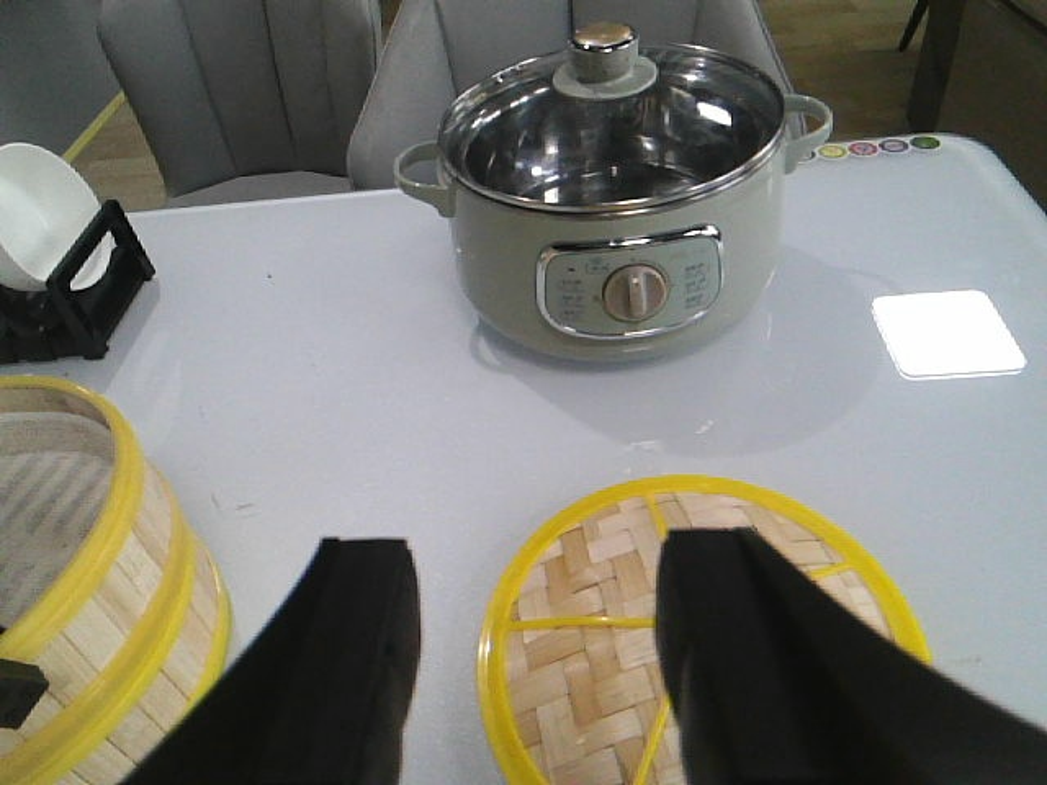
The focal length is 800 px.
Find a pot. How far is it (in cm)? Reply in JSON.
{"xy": [671, 219], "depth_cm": 48.8}
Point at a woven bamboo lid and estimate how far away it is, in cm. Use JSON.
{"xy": [573, 695], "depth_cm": 38.4}
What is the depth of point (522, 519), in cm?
49.8
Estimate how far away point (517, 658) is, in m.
0.41
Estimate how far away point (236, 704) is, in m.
0.07
